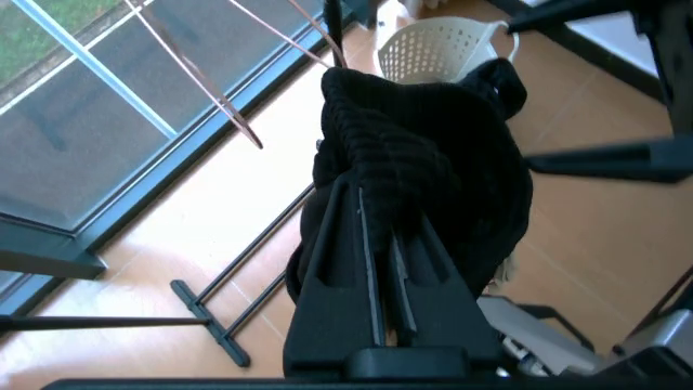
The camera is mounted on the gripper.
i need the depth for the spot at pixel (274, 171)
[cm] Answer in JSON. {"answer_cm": 138.3}
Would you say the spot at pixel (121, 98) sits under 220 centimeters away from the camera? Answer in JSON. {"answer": true}
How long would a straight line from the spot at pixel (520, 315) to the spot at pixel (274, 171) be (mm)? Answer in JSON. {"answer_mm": 957}
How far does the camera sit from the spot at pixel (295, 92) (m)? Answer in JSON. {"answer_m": 1.478}
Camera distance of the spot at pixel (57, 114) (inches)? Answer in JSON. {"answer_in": 38.3}
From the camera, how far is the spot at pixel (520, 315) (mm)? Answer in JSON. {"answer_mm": 946}
